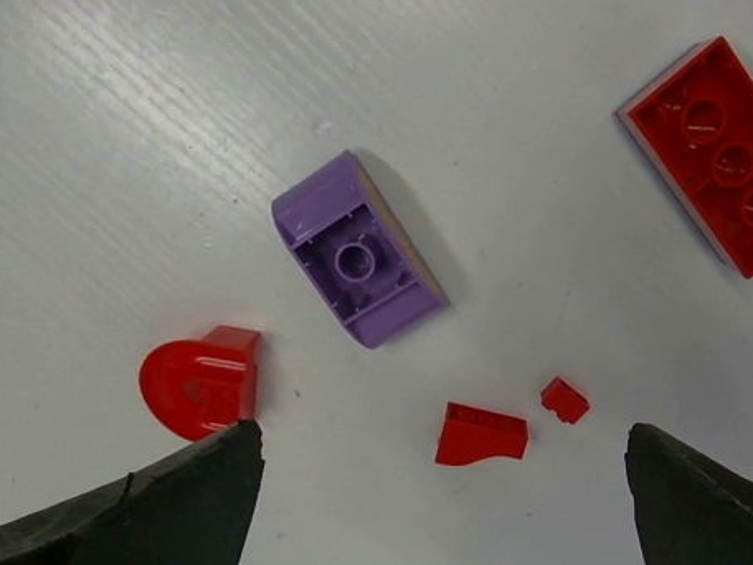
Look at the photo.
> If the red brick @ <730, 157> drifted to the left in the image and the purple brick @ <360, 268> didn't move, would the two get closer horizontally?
Yes.
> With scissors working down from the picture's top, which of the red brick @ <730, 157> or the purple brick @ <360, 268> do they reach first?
The red brick.
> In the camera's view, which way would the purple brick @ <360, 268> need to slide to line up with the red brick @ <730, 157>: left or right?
Right.
